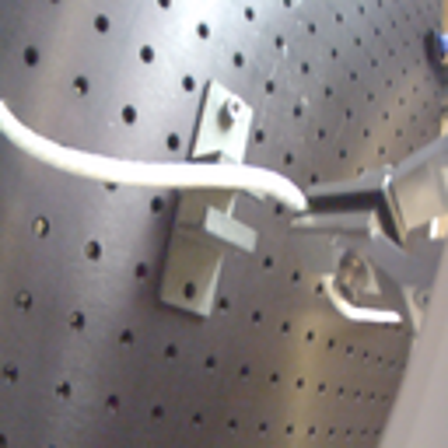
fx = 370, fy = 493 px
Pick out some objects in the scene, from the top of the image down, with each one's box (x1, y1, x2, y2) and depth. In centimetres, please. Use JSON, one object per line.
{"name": "silver metal bracket", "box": [161, 80, 256, 318], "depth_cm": 15.5}
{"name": "metal screw", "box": [224, 94, 245, 122], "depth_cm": 19.0}

